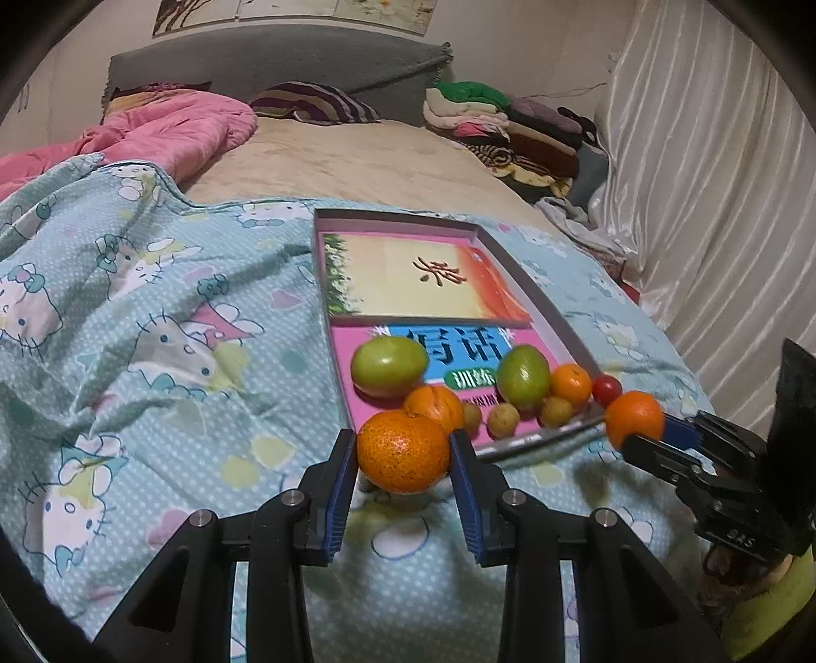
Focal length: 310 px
Q: Seen from the reverse side of a transparent slide of this photo, which side of the green fruit located at x=389, y=364 is the red fruit located at x=607, y=387 on: right or left?
A: Left
Q: After a left-right flip of the picture, where would the green fruit located at x=389, y=364 sit relative to the red fruit located at x=607, y=387: left or right?
A: Right
